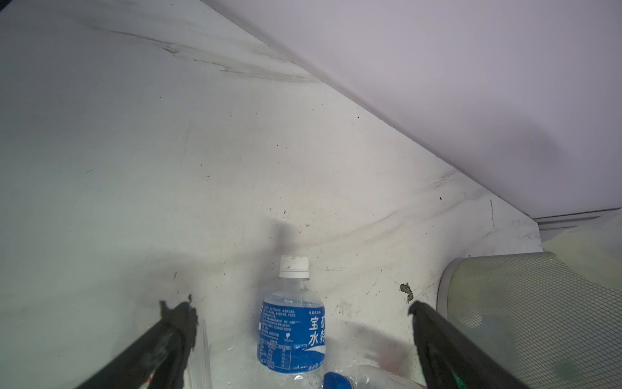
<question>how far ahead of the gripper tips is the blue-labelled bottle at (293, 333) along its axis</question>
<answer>5.3 cm</answer>
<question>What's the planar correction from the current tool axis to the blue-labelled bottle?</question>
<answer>1.1 cm left / 9.7 cm down</answer>
